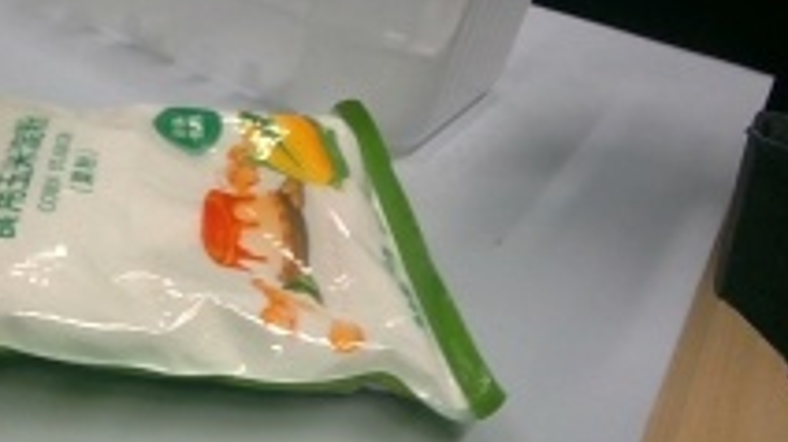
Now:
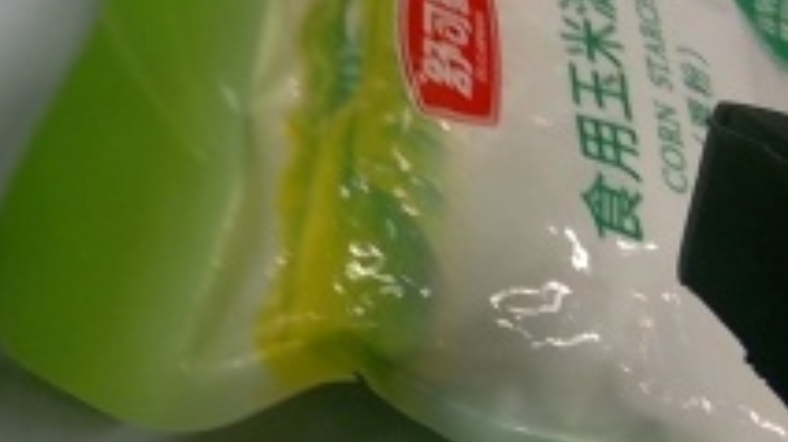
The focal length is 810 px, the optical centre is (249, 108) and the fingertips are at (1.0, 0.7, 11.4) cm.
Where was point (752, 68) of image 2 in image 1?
[144, 152]
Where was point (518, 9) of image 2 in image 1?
out of view
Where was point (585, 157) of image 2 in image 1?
out of view
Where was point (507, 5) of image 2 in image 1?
out of view
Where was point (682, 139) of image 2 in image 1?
[59, 189]
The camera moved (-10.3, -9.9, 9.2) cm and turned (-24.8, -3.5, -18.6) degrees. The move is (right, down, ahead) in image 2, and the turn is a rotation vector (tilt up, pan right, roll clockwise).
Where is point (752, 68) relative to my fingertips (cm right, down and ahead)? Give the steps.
Match in image 1: (144, 152)
Lens distortion: small
Corrected for the turn = (144, 152) rotated by (24.8, 3.5, 18.6) degrees = (238, -239)
Parallax in x = 238 − 752 = -514 px
Pixels from centre = 238 − 249 = -11 px
Depth = (focal length × move right − pixels from centre × move ahead) ÷ parallax = (810 × (-10.3) − (-11) × 9.2) ÷ (-514) = (-8343 − (-101.2)) ÷ (-514) = -8241.8 ÷ (-514) = 16.0 cm
Right of the camera = (x − centre x) × depth ÷ focal length = (752 − 249) × 16.0 ÷ 810 = 9.9 cm
Down from the camera = (y − centre y) × depth ÷ focal length = (68 − 108) × 16.0 ÷ 810 = -0.8 cm
From the fingertips = (right, down, depth) − fingertips = (9.9, -0.8, 16.0) − (1.0, 0.7, 11.4) = (8.9, -1.5, 4.6) cm
Between the fingers? no
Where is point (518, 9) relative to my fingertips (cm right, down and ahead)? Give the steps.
Match in image 1: out of view, so can't triangulate
Estimated depth ≈ 14.7 cm
Right of the camera = (x − centre x) × depth ÷ focal length = (518 − 249) × 14.7 ÷ 810 = 4.9 cm
Down from the camera = (y − centre y) × depth ÷ focal length = (9 − 108) × 14.7 ÷ 810 = -1.8 cm
From the fingertips = (right, down, depth) − fingertips = (4.9, -1.8, 14.7) − (1.0, 0.7, 11.4) = (3.9, -2.5, 3.3) cm
Between the fingers? no
